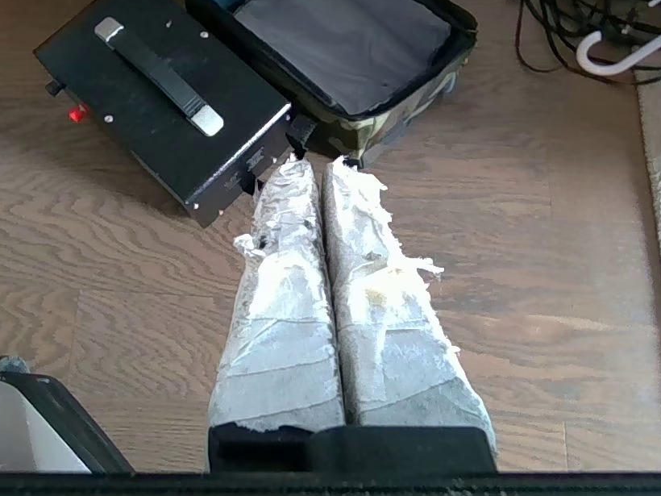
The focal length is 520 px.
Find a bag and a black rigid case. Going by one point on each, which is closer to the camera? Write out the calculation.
Bag: pixel (344, 27), depth ≈ 77.0 cm
Black rigid case: pixel (208, 166), depth ≈ 57.8 cm
Depths: 57.8 < 77.0
Answer: black rigid case
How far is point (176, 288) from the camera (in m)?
0.68
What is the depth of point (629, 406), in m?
0.65
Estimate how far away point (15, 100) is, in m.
0.76
